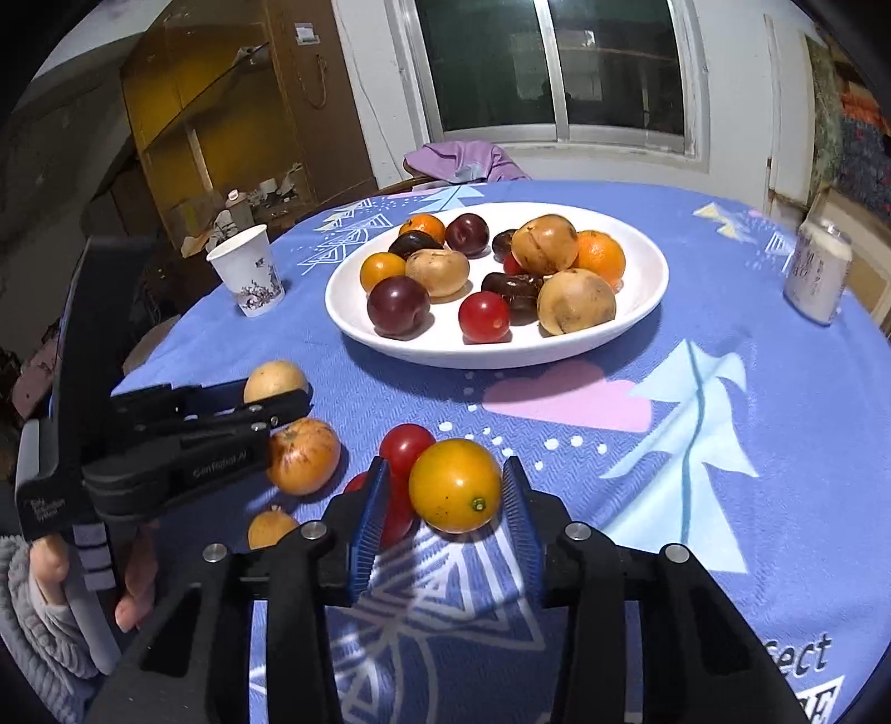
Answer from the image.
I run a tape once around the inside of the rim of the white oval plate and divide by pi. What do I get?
24.6 cm.
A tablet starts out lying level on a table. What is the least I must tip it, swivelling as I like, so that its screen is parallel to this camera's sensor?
50°.
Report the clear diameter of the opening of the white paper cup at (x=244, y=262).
6.4 cm.
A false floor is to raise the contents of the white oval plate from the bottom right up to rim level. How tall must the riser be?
3.2 cm.
